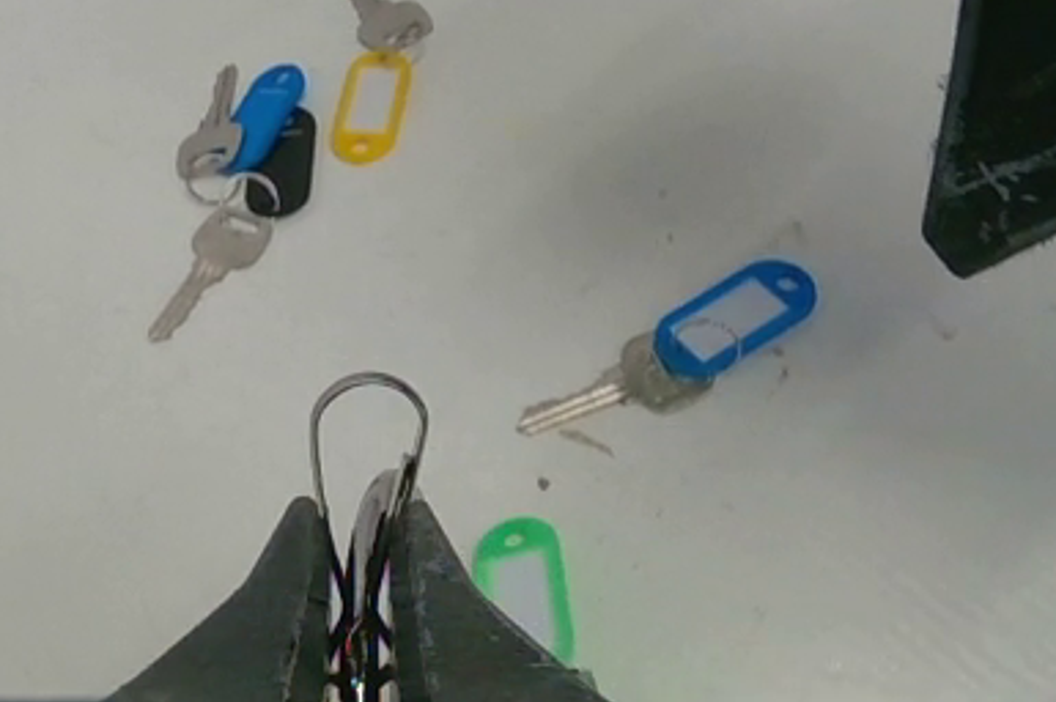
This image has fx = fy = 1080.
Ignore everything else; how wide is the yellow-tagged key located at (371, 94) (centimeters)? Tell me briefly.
Side to side, the width of the yellow-tagged key located at (371, 94) is about 2.4 centimeters.
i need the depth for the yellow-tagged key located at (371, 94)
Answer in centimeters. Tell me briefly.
The yellow-tagged key located at (371, 94) appears at a camera distance of 36.4 centimeters.
